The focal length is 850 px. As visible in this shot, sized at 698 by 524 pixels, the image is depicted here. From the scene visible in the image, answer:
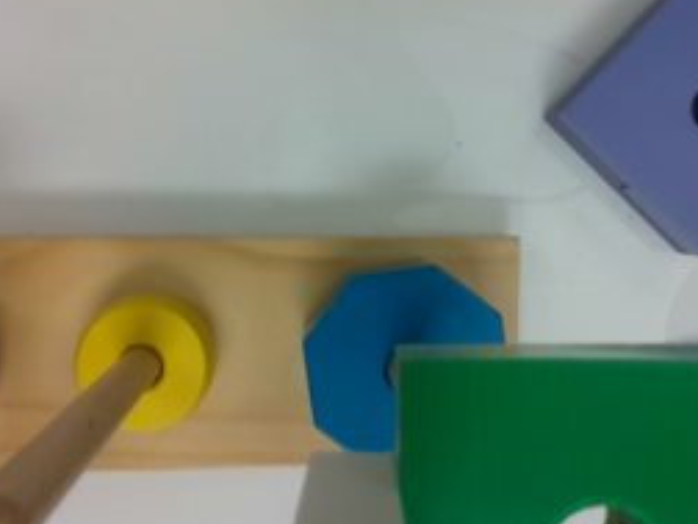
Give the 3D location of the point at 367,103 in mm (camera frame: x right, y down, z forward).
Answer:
(7, -62, 334)

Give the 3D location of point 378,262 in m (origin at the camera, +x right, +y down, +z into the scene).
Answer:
(0.011, 0.000, 0.320)

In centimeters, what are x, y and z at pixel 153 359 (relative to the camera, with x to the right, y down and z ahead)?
(-6.6, 3.3, 29.3)

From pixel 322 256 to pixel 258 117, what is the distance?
0.061 meters

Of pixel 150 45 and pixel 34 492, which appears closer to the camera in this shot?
pixel 34 492

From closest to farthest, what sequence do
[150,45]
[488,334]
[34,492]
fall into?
1. [34,492]
2. [488,334]
3. [150,45]

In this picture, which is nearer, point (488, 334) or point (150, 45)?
point (488, 334)

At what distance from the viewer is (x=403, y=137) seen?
33.6cm

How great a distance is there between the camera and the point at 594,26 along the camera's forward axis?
335mm

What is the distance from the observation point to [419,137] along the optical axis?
1.102 ft

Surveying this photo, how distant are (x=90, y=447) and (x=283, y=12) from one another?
19.5 cm

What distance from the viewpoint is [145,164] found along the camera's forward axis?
0.333 m

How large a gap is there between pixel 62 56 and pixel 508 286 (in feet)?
0.626

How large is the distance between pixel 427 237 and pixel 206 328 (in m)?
0.089

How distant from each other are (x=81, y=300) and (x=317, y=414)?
9.8 cm

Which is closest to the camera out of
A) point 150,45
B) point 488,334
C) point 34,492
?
point 34,492

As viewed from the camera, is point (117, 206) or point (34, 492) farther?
point (117, 206)

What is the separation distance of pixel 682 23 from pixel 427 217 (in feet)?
0.387

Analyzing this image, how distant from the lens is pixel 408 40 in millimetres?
333

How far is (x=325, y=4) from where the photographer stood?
330 mm

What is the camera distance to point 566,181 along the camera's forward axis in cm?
34.0

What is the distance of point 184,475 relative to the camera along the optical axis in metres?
0.341

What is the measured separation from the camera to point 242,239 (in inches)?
12.50
